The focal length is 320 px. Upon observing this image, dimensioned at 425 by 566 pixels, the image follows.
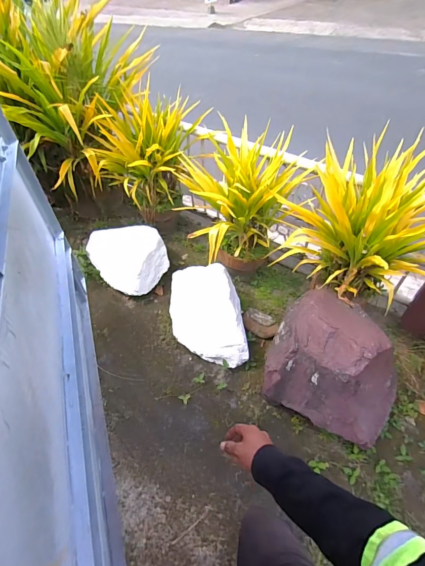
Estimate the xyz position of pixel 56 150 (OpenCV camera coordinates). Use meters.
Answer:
(-1.197, -1.014, 2.456)

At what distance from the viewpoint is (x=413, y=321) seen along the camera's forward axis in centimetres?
180.1

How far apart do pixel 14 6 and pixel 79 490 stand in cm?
267.3

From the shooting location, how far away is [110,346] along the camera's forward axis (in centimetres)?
181.8

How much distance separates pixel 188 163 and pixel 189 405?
4.195 ft

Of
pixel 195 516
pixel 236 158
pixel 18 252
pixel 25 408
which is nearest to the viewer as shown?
pixel 25 408

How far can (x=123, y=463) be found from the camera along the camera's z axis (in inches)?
55.02

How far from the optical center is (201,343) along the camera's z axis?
1751mm

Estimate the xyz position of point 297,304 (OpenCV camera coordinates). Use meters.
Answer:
(0.406, 0.105, 1.526)

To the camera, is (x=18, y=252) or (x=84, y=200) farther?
(x=84, y=200)

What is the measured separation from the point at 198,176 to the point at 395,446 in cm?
162.9

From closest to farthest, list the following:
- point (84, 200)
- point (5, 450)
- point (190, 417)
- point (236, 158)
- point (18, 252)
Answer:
point (5, 450) → point (18, 252) → point (190, 417) → point (236, 158) → point (84, 200)

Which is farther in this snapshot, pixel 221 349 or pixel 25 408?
pixel 221 349

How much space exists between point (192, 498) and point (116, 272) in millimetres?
1323

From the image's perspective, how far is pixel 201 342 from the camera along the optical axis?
5.755ft

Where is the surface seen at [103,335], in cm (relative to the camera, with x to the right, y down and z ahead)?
(-62.8, 30.3, 185.3)

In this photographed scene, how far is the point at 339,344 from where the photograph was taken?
50.83 inches

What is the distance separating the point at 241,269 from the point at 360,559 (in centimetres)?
172.0

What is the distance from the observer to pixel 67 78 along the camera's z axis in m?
1.870

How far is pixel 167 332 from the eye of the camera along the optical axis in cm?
186.1

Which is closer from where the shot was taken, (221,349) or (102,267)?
(221,349)

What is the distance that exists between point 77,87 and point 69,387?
1.950 metres

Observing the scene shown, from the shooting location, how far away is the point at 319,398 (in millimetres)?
1340
